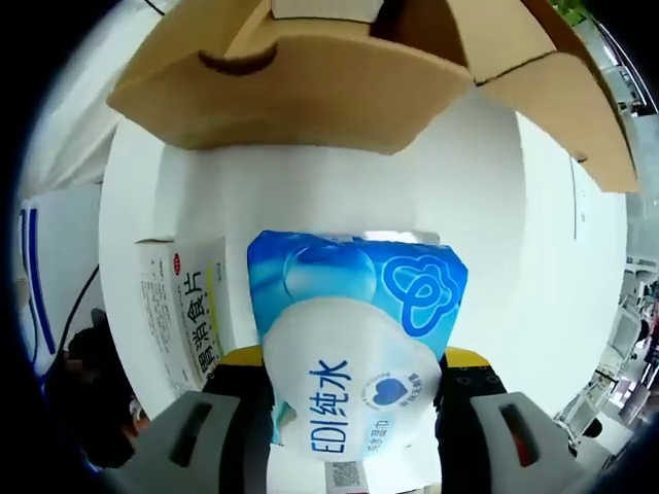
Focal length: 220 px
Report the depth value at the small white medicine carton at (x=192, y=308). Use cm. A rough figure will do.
9 centimetres

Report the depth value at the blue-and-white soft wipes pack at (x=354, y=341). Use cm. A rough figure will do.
6 centimetres

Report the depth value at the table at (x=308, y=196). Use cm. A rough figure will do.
13 centimetres

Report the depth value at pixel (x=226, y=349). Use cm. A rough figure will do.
12 centimetres

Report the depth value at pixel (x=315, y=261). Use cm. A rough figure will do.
7 centimetres

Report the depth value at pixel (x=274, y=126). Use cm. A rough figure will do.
10 centimetres

